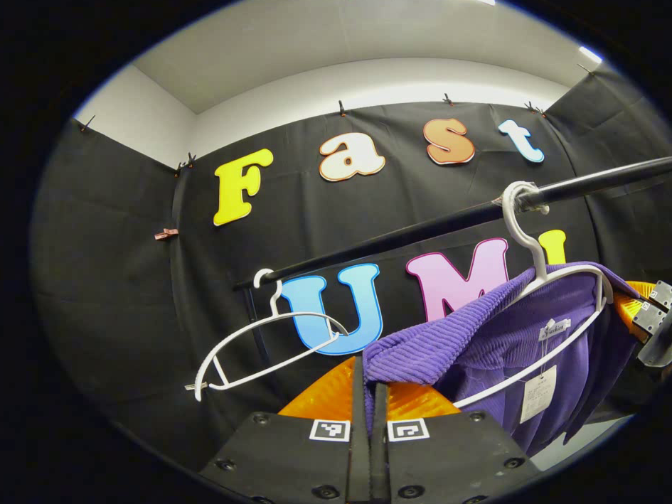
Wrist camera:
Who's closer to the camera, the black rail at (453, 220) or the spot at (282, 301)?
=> Closer: the black rail at (453, 220)
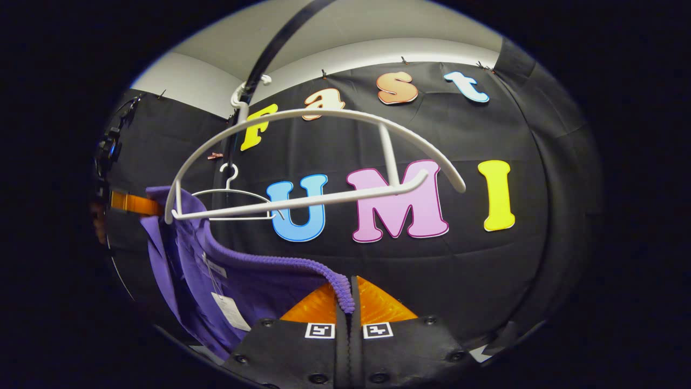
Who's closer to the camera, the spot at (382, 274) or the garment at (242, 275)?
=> Closer: the garment at (242, 275)
